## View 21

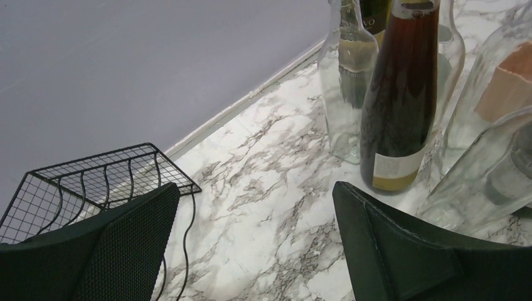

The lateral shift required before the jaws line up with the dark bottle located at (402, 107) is 5.2 inches right.
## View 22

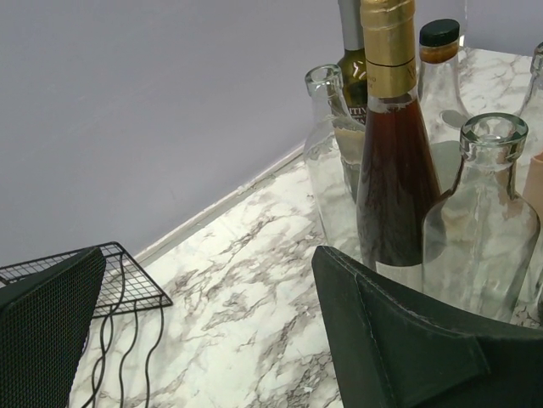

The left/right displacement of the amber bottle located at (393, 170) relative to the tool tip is 5.3 inches right.
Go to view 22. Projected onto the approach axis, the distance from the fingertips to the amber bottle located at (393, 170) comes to 4.6 inches.
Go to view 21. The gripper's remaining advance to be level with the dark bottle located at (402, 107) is 4.4 inches.
